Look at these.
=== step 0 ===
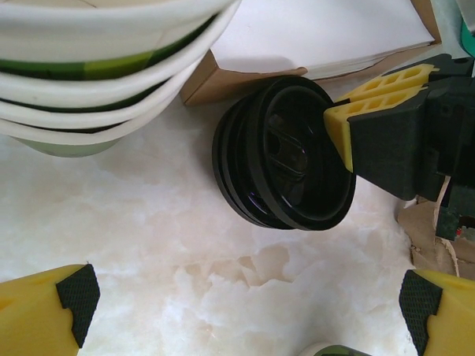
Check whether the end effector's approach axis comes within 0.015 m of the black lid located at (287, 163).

No

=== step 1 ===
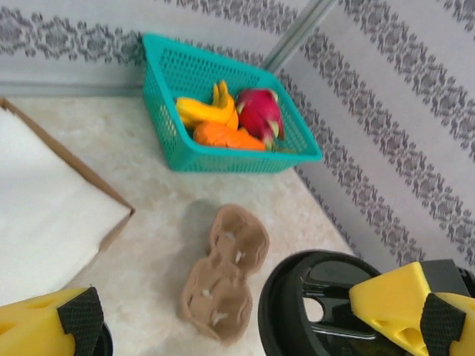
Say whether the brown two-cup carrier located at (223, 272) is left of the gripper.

Yes

